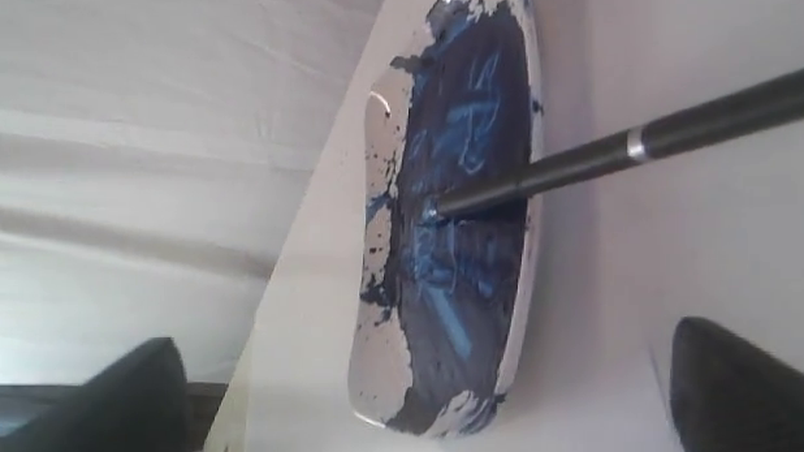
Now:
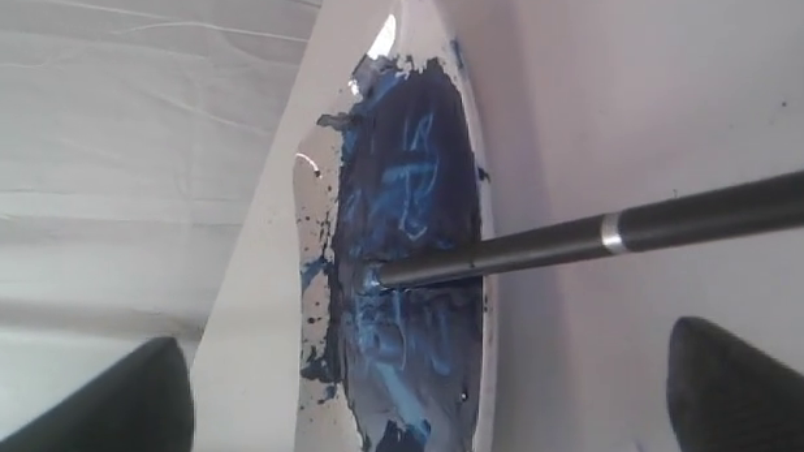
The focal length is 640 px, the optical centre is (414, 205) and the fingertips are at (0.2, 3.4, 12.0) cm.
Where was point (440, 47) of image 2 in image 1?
out of view
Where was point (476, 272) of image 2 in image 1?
[522, 193]
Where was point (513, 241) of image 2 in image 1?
[555, 161]
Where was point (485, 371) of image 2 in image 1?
[522, 284]
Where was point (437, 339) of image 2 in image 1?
[484, 264]
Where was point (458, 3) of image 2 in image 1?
out of view
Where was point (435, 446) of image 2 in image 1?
[474, 359]
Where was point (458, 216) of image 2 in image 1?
[513, 150]
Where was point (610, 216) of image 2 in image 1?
[636, 128]
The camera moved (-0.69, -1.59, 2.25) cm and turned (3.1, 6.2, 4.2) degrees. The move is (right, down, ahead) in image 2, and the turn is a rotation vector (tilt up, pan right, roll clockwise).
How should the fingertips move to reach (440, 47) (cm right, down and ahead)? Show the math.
Same point in image 1: out of view, so can't triangulate
Depth ≈ 28.1 cm
Right of the camera = (x - centre x) × depth / focal length = (440 - 414) × 28.1 / 640 = 1.1 cm
Down from the camera = (y - centre y) × depth / focal length = (47 - 205) × 28.1 / 640 = -6.9 cm
From the fingertips = (right, down, depth) - fingertips = (1.1, -6.9, 28.1) - (0.2, 3.4, 12.0) = (0.9, -10.3, 16.1) cm
Would the fingertips close on that exact spot? no
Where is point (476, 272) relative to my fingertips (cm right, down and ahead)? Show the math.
Same point in image 1: (522, 193)
Lens distortion: small
With the camera's turn undone = (522, 193) rotated by (-3.1, -6.2, -4.2) degrees = (452, 222)
Shift in y = 222 - 272 = -50 px
Pixels from centre = 222 - 205 = 17 px
Depth = (focal length × move down - pixels from centre × move ahead) / shift = (640 × (-1.59) - 17 × 2.25) / (-50) = (-1017.6 - 38.25) / (-50) = -1055.85 / (-50) = 21.1 cm
Right of the camera = (x - centre x) × depth / focal length = (476 - 414) × 21.1 / 640 = 2.0 cm
Down from the camera = (y - centre y) × depth / focal length = (272 - 205) × 21.1 / 640 = 2.2 cm
From the fingertips = (right, down, depth) - fingertips = (2.0, 2.2, 21.1) - (0.2, 3.4, 12.0) = (1.8, -1.2, 9.1) cm
Would the fingertips close on that exact spot? no
